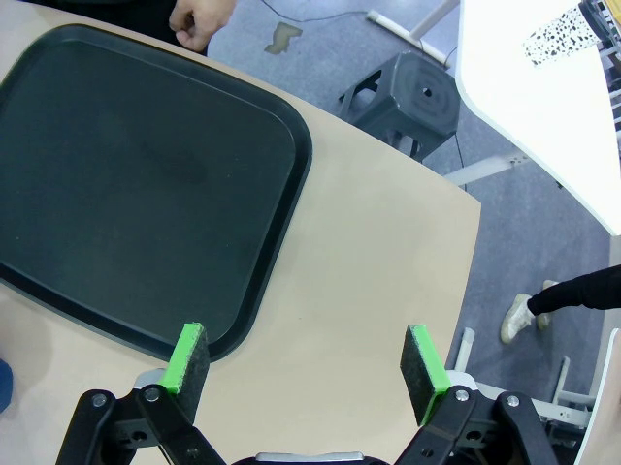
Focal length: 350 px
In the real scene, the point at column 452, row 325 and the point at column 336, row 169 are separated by 0.23 m, point to point.
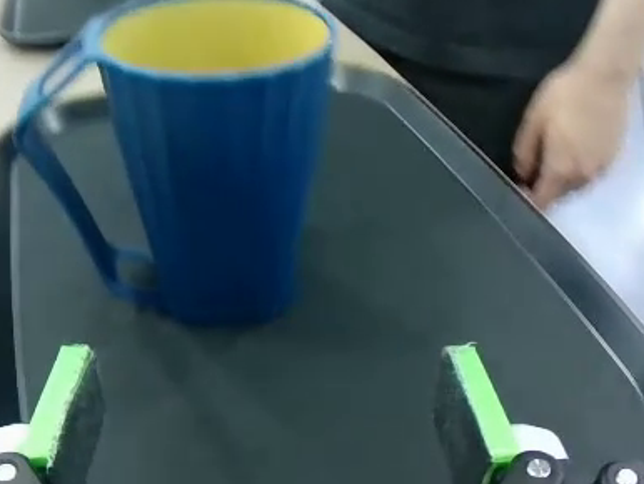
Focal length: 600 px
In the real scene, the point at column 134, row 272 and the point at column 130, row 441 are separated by 0.08 m, point to point.
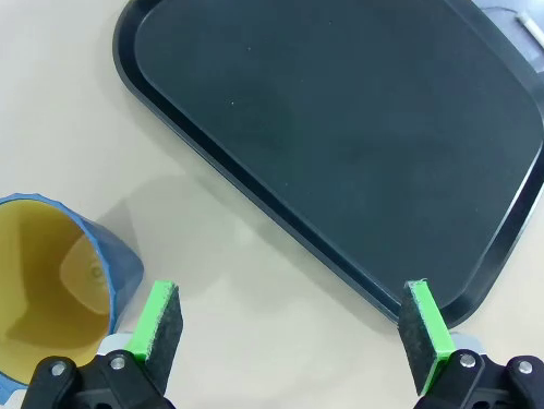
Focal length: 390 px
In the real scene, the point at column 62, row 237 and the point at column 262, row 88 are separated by 0.17 m, point to point.
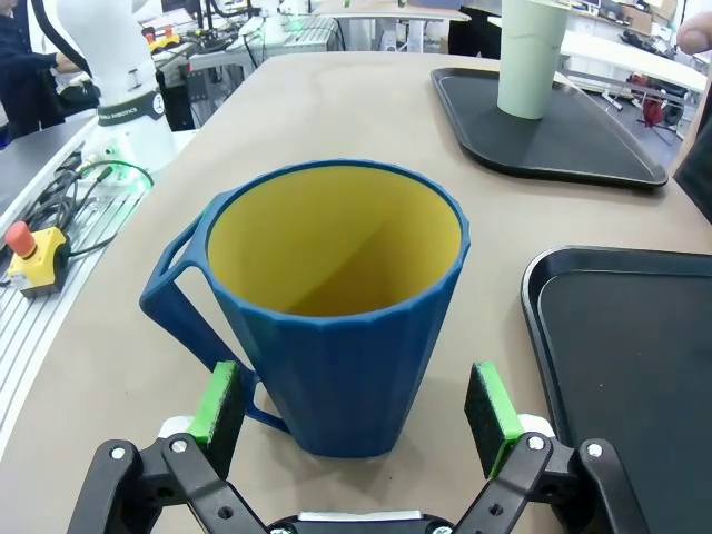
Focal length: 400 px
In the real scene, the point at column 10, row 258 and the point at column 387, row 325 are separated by 0.69 m, point to point.
